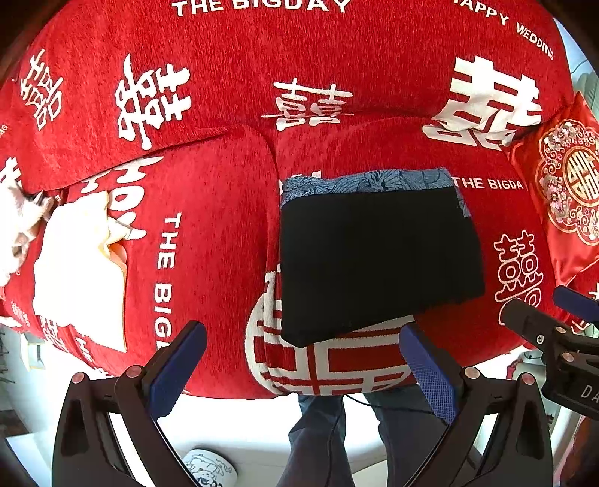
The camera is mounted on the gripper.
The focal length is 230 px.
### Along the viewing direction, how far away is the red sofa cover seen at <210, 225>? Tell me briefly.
364 millimetres.

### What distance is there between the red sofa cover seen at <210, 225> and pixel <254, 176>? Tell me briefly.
About 126 millimetres, straight-line.

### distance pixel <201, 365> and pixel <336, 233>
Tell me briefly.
Close to 285 millimetres.

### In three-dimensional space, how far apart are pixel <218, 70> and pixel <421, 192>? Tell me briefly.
About 405 millimetres, straight-line.

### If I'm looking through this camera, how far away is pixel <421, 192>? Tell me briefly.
I'd estimate 277 millimetres.

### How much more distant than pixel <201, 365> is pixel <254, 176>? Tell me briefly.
Just about 100 millimetres.

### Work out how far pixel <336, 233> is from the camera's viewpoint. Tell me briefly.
The depth is 271 millimetres.

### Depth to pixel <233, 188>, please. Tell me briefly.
Around 391 millimetres.

